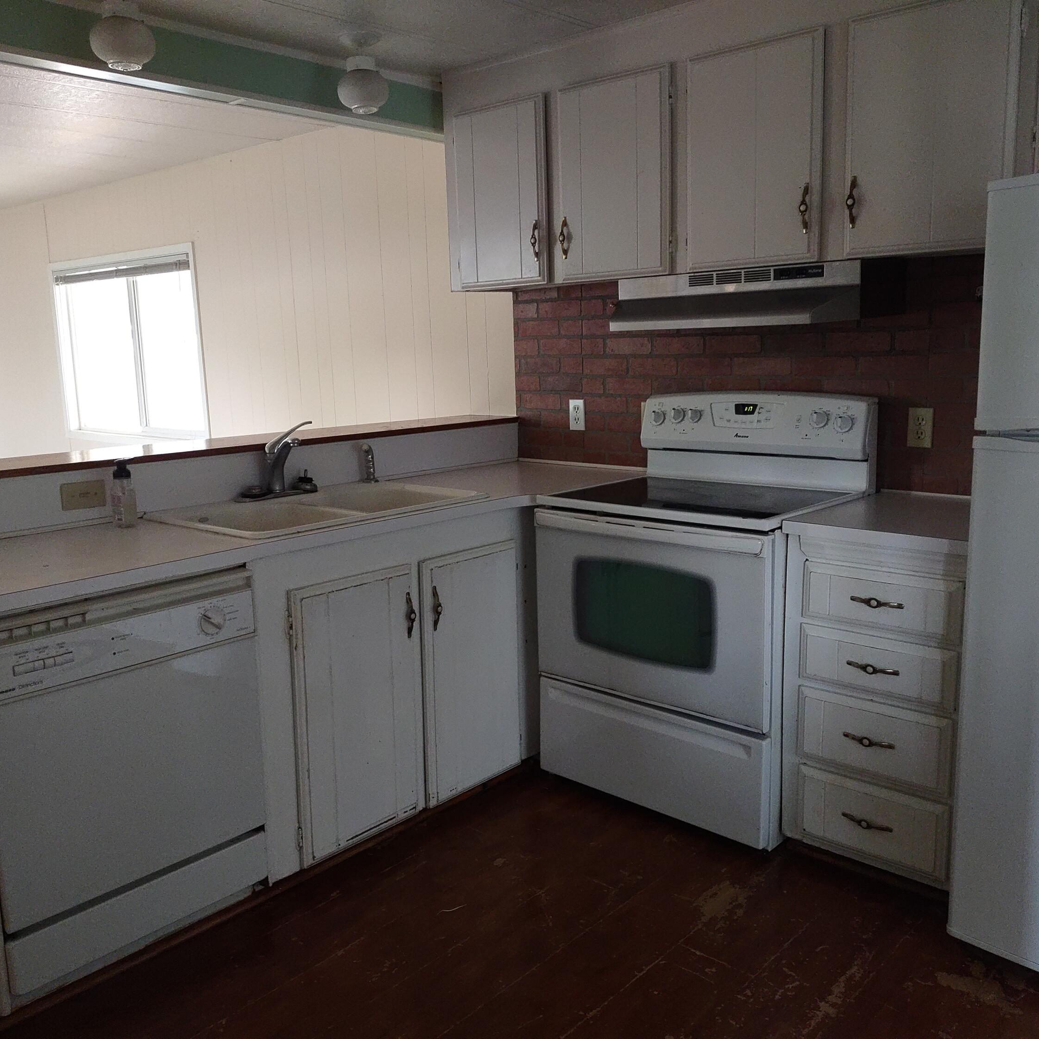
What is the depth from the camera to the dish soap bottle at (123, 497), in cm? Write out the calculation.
Opposite edges: (119, 460), (126, 527)
Actual size parallel to the image plane ≈ 17.3 cm
Apparent size = √((126 - 119)² + (527 - 460)²) = 67 px
Focal length ≈ 1000 px
Depth = focal length × actual size / apparent size = 1000 × 17.3 / 67 = 258.2 cm
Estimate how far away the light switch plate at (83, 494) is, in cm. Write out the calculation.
Opposite edges: (60, 497), (106, 491)
Actual size parallel to the image plane ≈ 12.4 cm
Apparent size = √((106 - 60)² + (497 - 491)²) = 46 px
Depth = focal length × actual size / apparent size = 1000 × 12.4 / 46 = 269.6 cm
